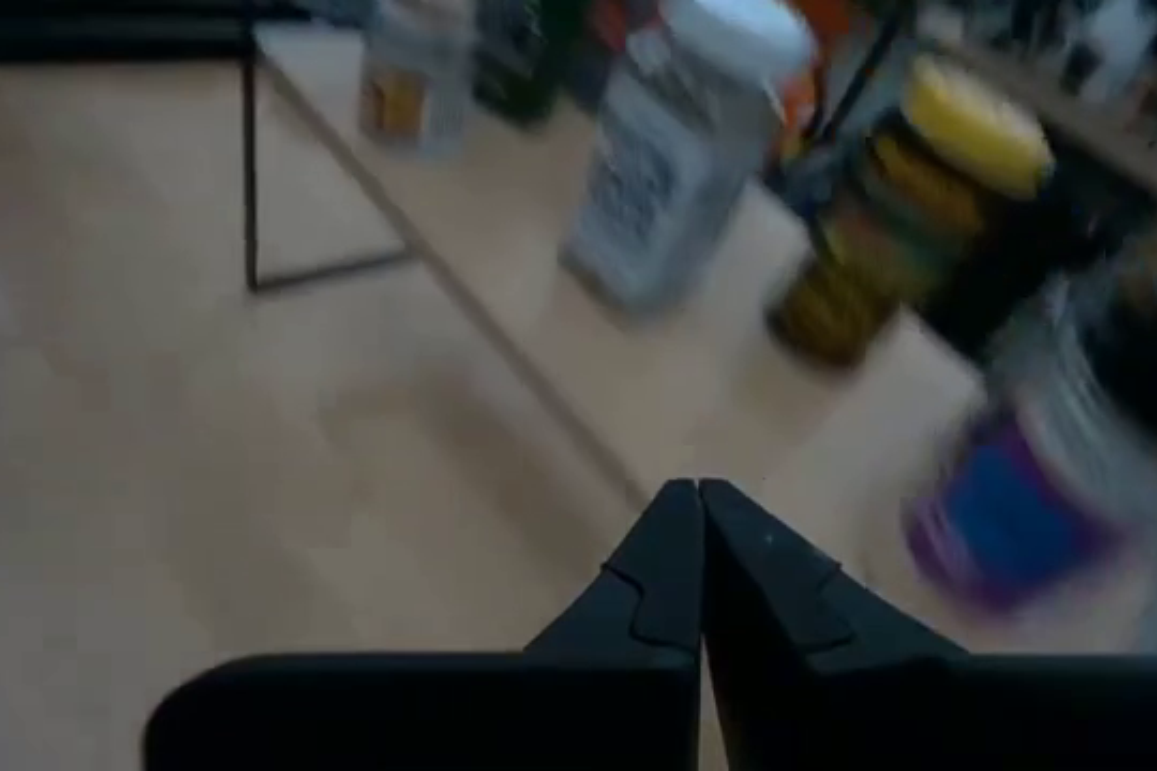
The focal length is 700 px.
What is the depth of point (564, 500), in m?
0.38
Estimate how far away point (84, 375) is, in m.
0.32
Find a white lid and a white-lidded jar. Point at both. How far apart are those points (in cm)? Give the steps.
White lid: pixel (750, 35), depth ~ 20.0 cm
White-lidded jar: pixel (690, 125), depth ~ 20.9 cm
Difference in the image plane ~ 2.8 cm
Depth difference = 20.9 - 20.0 = 0.9 cm
Distance = sqrt(difference in the image plane**2 + depth difference**2) = sqrt(2.8**2 + 0.9**2) = 2.9 cm
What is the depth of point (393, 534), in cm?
32.8
